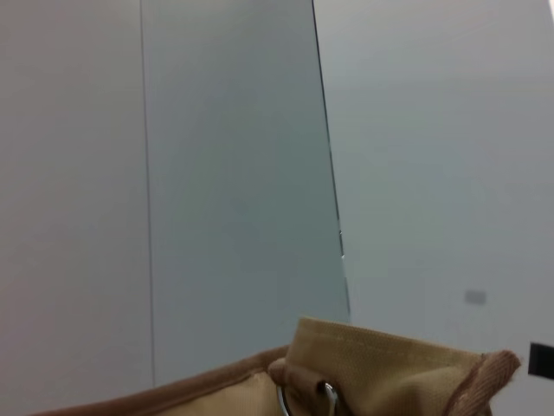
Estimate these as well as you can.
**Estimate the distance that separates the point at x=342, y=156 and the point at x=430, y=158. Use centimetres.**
14.1 cm

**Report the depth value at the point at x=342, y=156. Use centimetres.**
88.0 cm

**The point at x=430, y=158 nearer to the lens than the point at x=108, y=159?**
no

